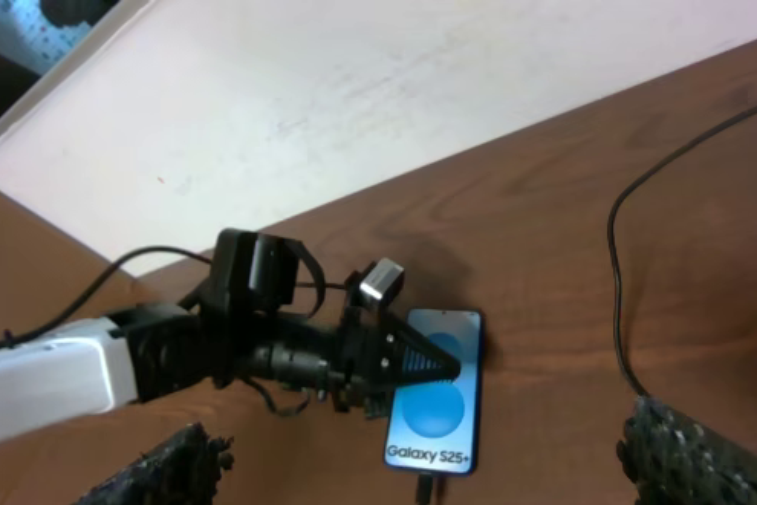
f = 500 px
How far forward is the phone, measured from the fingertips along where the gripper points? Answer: 0.265 meters.
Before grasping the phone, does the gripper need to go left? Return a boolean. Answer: False
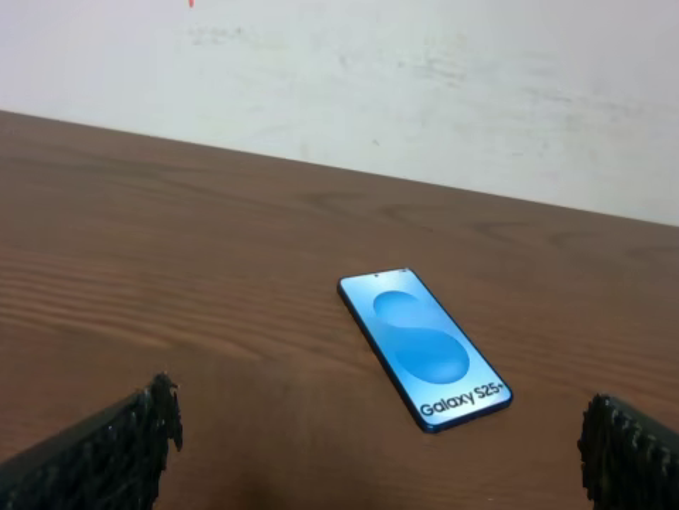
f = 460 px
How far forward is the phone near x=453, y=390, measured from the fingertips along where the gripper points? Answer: 0.170 meters.
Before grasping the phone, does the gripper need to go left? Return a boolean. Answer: False
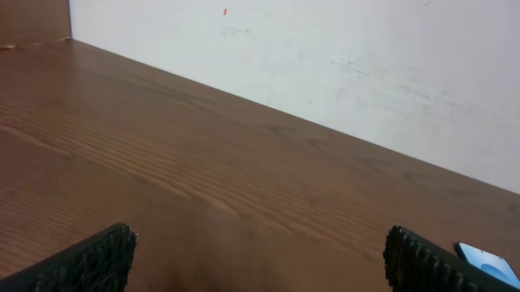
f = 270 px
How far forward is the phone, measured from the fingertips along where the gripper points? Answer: 0.187 meters.
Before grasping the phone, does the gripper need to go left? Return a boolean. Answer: False
